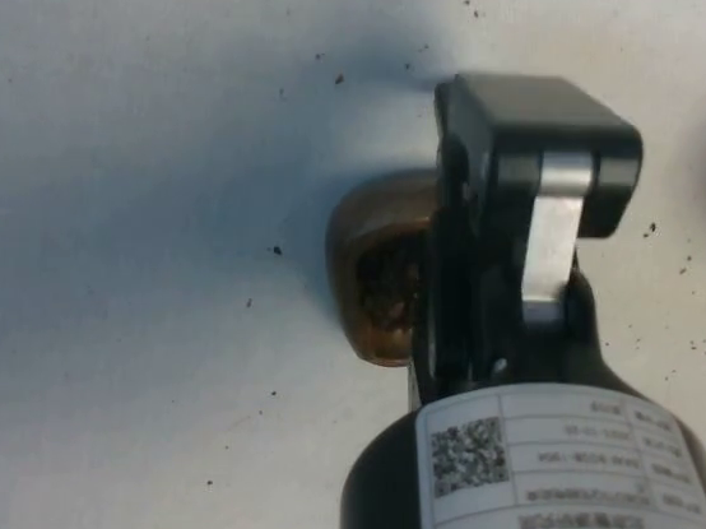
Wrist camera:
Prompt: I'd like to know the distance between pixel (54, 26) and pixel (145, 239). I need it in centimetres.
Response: About 8.1 cm.

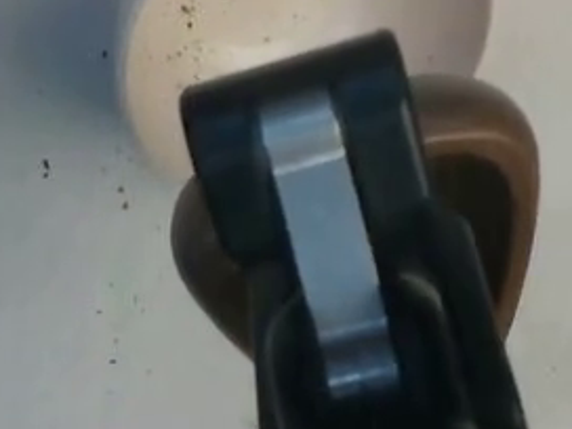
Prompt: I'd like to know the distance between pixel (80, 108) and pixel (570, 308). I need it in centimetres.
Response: About 25.6 cm.

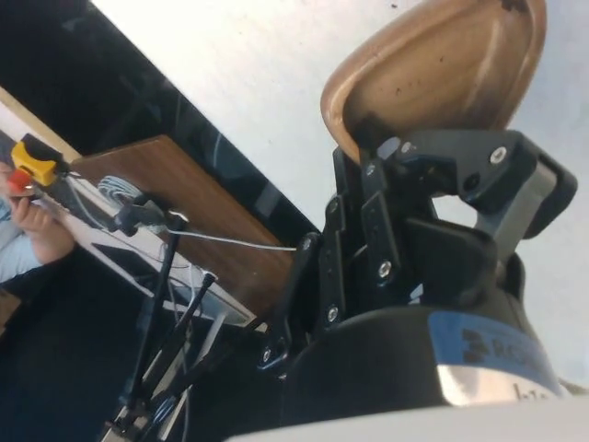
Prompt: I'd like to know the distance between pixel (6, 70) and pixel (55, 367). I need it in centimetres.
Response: About 190.3 cm.

